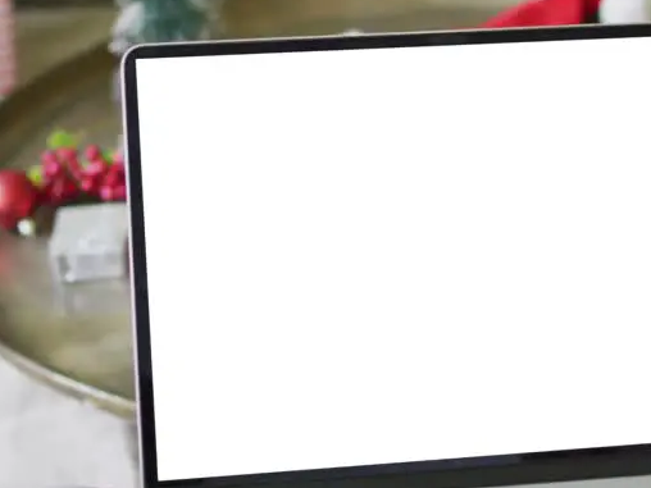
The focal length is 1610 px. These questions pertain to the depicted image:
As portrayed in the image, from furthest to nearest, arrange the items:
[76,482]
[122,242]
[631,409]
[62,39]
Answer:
1. [62,39]
2. [76,482]
3. [122,242]
4. [631,409]

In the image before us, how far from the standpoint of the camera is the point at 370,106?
1035 millimetres

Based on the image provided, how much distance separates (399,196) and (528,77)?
0.12 meters

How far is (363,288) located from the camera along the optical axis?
3.33 ft

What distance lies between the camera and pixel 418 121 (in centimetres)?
104

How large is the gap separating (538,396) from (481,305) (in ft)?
0.22

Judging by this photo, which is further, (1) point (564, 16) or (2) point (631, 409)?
(1) point (564, 16)

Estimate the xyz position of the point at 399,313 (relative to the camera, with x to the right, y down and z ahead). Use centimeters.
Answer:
(5, 4, 101)

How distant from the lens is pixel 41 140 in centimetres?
182

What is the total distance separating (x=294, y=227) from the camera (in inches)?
40.1

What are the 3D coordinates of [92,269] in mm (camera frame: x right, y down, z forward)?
(-219, 24, 1531)

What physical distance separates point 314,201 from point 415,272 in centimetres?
8

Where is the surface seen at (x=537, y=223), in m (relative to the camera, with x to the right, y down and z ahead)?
(0.14, -0.01, 1.02)

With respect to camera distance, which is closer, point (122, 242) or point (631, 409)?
point (631, 409)

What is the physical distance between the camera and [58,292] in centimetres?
153

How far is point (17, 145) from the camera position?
5.94 ft

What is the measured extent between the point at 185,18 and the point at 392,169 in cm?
88

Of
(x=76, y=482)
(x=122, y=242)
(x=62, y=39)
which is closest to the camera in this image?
(x=122, y=242)

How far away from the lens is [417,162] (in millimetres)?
1028

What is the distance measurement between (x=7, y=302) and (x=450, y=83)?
635 millimetres

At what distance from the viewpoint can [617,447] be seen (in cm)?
99

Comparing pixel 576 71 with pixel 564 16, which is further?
pixel 564 16

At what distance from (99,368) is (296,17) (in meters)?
0.74
